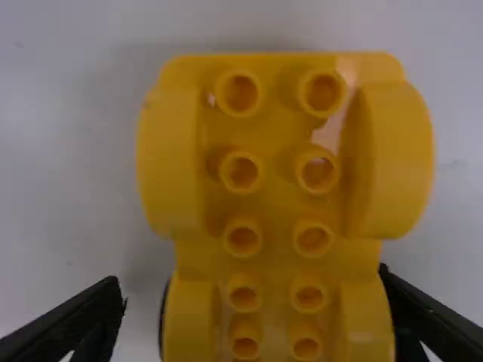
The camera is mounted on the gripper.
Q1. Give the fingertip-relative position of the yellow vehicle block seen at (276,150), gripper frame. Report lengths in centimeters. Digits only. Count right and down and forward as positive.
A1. (0.6, -5.1, -0.8)

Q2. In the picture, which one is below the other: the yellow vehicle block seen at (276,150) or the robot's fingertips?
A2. the robot's fingertips

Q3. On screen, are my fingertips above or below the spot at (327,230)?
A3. below

